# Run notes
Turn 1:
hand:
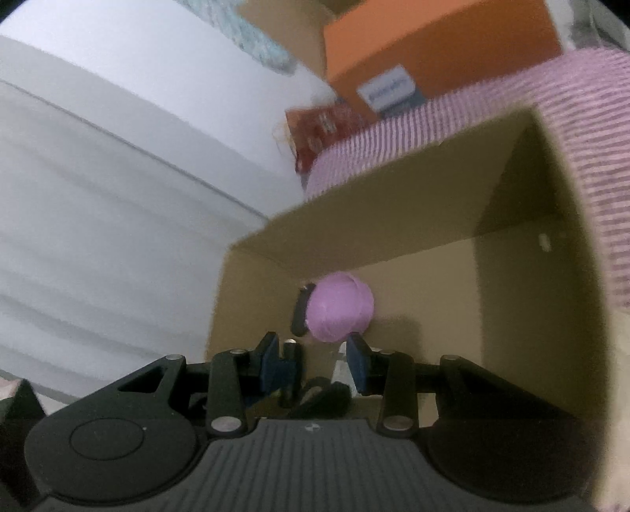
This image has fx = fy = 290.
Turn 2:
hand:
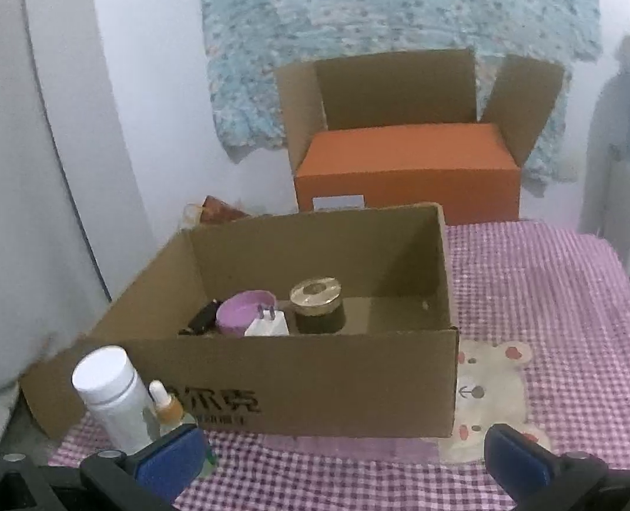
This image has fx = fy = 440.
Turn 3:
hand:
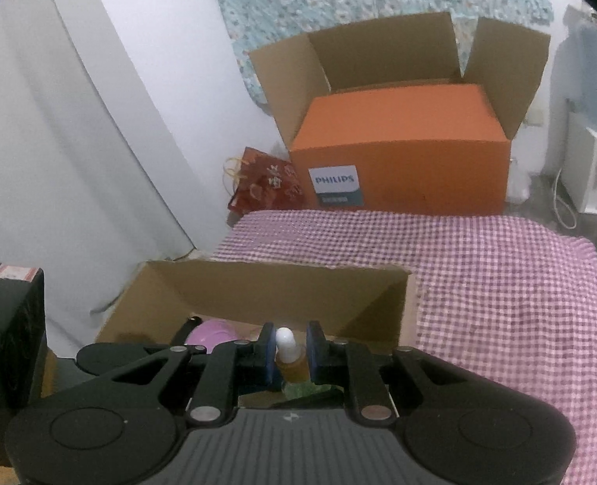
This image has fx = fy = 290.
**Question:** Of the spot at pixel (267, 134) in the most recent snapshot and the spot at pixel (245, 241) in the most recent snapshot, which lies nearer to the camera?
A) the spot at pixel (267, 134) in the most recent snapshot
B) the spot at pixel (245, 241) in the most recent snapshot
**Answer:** B

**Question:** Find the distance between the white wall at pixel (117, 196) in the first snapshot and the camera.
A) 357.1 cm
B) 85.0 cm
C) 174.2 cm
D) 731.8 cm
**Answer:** B

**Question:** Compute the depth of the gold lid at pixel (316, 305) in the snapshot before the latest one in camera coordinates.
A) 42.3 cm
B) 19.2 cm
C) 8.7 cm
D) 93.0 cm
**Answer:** A

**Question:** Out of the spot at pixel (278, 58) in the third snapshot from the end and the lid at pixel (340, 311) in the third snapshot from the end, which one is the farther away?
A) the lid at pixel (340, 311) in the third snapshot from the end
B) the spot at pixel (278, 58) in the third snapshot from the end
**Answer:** B

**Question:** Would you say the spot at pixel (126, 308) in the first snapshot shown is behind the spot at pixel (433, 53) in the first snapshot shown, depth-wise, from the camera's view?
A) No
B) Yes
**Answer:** B

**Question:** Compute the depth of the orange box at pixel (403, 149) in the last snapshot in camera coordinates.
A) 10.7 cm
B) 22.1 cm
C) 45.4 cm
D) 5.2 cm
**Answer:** C

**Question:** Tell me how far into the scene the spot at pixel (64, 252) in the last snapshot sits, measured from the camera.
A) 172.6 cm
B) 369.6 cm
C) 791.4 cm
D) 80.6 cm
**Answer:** D

